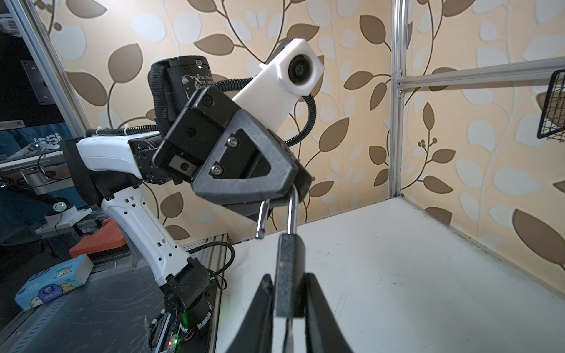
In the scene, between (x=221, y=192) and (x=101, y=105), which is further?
(x=101, y=105)

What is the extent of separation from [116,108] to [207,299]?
22.33 inches

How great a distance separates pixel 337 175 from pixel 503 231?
48.3cm

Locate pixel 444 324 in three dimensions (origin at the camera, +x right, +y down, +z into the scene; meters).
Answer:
(0.305, 0.284, 0.390)

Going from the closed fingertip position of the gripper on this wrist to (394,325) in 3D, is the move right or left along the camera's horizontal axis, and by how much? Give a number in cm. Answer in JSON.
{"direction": "right", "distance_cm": 21.4}

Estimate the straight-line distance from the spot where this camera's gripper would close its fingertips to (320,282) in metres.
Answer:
0.486

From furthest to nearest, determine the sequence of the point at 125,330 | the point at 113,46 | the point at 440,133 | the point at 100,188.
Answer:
the point at 440,133 > the point at 113,46 > the point at 125,330 > the point at 100,188

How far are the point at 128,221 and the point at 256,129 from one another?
402 mm

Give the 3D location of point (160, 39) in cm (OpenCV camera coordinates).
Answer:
(-36.4, -34.9, 55.7)

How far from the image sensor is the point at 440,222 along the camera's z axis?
0.650m

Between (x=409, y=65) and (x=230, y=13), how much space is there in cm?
60.7

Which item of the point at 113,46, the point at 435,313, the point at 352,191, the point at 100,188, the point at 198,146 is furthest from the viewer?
the point at 352,191

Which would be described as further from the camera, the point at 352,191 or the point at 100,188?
the point at 352,191

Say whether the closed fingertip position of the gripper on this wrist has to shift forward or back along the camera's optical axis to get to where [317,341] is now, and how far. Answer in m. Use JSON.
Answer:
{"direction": "back", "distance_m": 0.035}

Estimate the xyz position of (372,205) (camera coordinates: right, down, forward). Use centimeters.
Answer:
(33.3, 12.7, 79.7)

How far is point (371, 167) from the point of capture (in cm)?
83.5

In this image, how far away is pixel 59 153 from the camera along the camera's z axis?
1.111 feet

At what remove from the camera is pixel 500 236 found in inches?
20.36

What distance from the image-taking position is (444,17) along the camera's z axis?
547mm

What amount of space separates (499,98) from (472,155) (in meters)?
0.144

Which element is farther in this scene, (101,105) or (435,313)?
(101,105)

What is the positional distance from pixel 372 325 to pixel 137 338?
20.69 inches

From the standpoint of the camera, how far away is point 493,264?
19.24 inches

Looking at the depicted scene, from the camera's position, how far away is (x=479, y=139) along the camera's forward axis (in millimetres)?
521

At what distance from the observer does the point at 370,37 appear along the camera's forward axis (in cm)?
67.9

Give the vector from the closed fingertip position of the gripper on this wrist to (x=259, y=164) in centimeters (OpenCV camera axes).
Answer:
(-2.2, -5.6, 5.6)

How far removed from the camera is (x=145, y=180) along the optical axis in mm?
264
